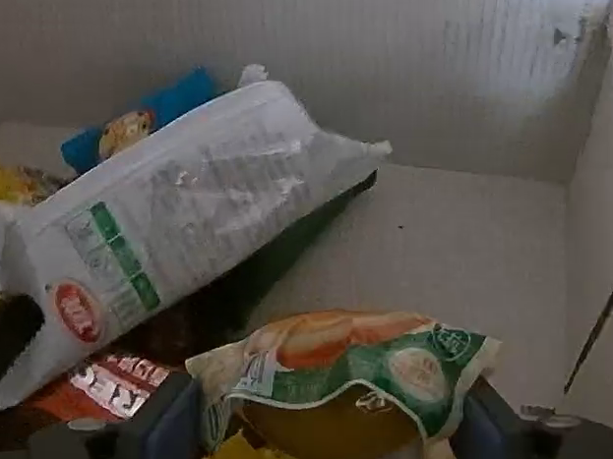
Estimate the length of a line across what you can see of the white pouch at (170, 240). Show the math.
Physical size ≈ 4.3 cm
Edge pixels: (116, 154), (200, 287)
Apparent size = √((200 - 116)² + (287 - 154)²) = 157 px
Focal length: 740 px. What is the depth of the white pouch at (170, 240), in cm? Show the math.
Distance = focal length × physical size / apparent size = 740 × 4.3 / 157 = 20.3 cm
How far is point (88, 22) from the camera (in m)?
0.286
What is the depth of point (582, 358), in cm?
21.6
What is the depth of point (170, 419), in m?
0.106
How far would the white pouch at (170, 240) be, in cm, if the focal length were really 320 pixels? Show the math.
Distance = focal length × physical size / apparent size = 320 × 4.3 / 157 = 8.8 cm
